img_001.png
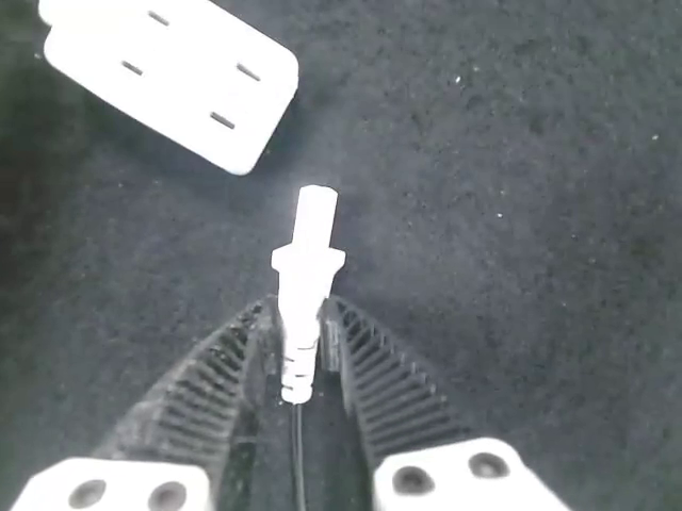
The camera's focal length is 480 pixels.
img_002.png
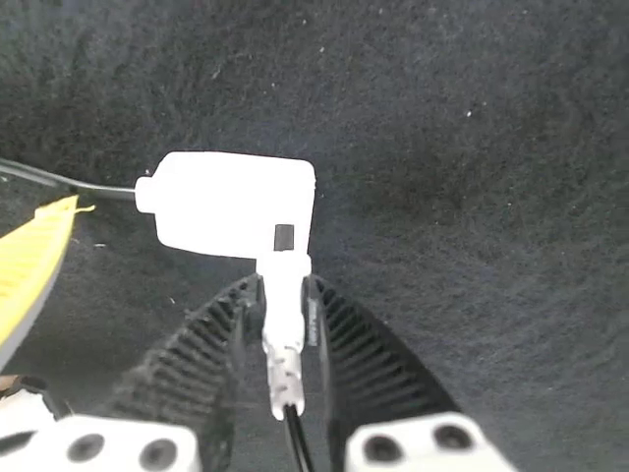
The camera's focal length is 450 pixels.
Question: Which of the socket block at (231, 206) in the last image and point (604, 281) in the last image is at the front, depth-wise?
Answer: socket block at (231, 206) in the last image

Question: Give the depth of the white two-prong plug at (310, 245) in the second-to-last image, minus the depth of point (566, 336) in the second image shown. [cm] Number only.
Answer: -7

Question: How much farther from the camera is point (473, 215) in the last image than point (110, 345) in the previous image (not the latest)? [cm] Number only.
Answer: 3

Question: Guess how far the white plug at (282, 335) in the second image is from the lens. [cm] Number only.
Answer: 12

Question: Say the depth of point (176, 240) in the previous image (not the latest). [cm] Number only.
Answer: 12

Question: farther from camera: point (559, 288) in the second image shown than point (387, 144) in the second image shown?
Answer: yes

